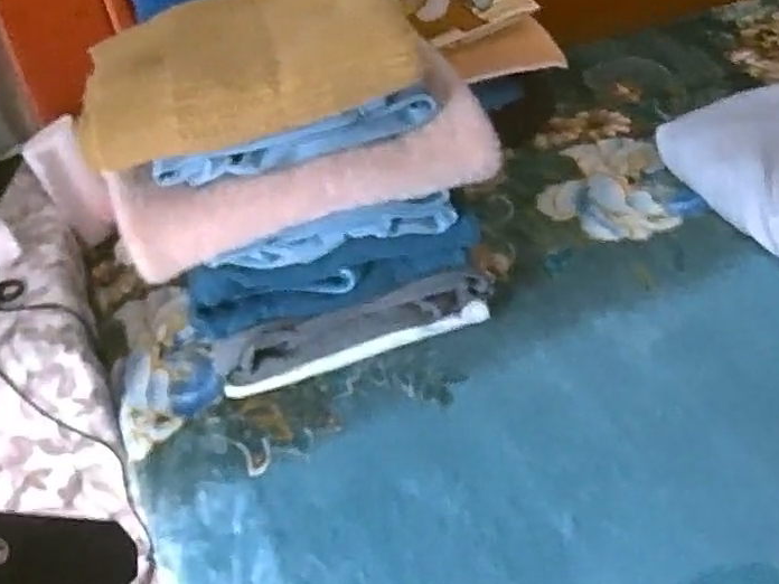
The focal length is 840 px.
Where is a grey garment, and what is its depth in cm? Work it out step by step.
Pixel: (275, 348)
Opposite edges: (218, 368), (488, 278)
Size in the image = sqrt((488 - 218)^2 + (368 - 278)^2) = 285 px
Physical size: about 25.6 cm
Distance = focal length * physical size / size in the image = 840 * 25.6 / 285 = 75.5 cm
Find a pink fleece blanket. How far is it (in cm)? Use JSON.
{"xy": [170, 232], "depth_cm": 62.6}
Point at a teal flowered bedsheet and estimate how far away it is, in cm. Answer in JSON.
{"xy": [450, 565], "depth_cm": 59.0}
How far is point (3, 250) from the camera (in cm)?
80.5
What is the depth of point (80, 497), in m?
0.796
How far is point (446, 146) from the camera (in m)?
0.658
